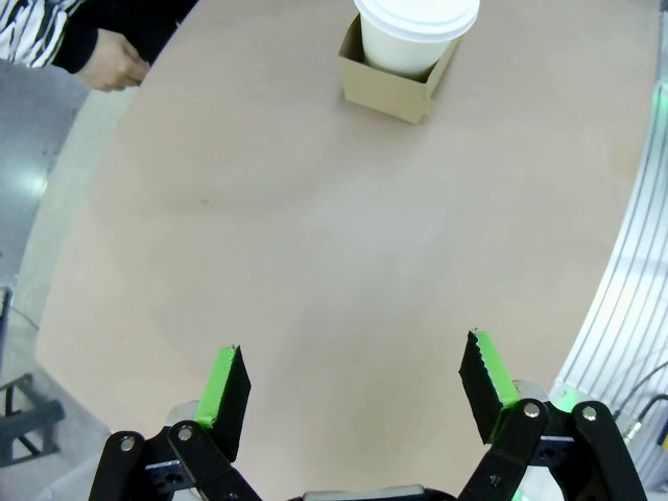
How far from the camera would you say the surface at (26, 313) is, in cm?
142.7 cm
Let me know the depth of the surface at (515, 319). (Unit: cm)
36.0 cm
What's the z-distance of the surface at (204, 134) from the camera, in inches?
15.7 in
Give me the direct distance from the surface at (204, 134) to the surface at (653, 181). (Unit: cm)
70.5 cm
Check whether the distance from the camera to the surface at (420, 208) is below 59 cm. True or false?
true
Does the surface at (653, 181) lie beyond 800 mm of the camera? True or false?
false
